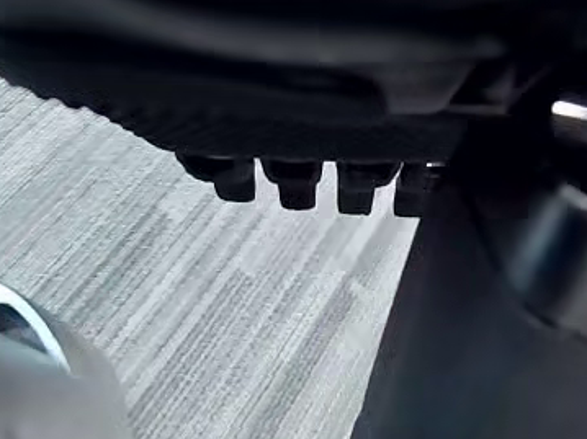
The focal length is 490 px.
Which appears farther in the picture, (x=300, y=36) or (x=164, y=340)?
(x=164, y=340)

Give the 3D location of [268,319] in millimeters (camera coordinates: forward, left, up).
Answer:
(588, 30, -122)

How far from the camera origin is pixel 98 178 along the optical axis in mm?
572

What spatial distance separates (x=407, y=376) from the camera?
57mm

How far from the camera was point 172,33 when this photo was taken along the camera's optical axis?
1.87 inches

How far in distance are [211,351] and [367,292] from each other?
0.219 m

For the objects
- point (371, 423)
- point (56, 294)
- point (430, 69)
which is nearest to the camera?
point (430, 69)

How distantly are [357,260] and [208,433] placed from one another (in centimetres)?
28.4

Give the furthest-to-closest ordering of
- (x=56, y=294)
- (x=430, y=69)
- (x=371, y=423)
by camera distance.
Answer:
1. (x=56, y=294)
2. (x=371, y=423)
3. (x=430, y=69)

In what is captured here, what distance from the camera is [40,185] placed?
551mm

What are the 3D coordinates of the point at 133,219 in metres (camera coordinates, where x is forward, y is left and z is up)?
(0.570, 0.179, -0.002)

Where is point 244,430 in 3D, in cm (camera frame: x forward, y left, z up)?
(53.8, 5.6, -24.0)

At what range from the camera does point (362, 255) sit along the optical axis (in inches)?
25.86

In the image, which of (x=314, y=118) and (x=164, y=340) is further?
(x=164, y=340)

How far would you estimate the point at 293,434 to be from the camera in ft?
1.821

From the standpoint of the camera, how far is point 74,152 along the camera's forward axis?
0.573 metres

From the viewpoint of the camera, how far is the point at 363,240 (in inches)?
26.08

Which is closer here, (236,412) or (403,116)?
(403,116)

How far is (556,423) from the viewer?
43 millimetres

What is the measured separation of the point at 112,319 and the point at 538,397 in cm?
54.3

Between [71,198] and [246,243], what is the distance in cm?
19.4

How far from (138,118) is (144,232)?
1.719 ft

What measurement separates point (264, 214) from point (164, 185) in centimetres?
12.2
